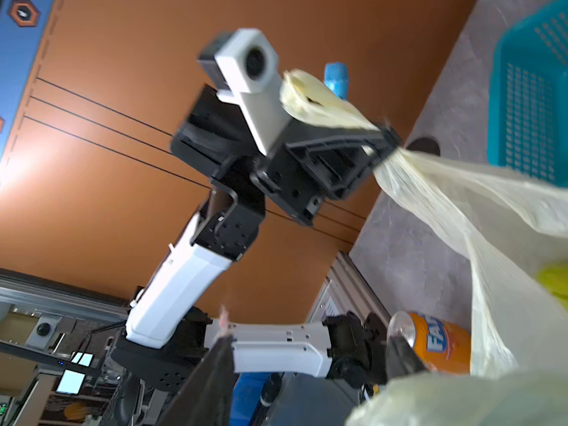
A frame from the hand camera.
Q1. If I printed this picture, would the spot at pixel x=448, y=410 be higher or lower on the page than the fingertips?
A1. In the picture, the spot at pixel x=448, y=410 appears lower than the fingertips.

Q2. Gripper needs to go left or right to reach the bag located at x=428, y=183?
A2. My answer: right.

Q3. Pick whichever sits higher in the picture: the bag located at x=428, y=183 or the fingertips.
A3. In the picture, the bag located at x=428, y=183 appears higher than the fingertips.

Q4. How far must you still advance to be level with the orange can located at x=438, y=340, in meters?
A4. Around 0.236 m forward.

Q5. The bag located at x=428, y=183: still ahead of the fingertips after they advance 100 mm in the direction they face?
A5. Yes.

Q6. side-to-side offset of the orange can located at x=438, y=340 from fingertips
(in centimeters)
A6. Just about 17.0 cm right.

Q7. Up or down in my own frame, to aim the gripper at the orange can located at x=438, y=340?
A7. The gripper should go down.

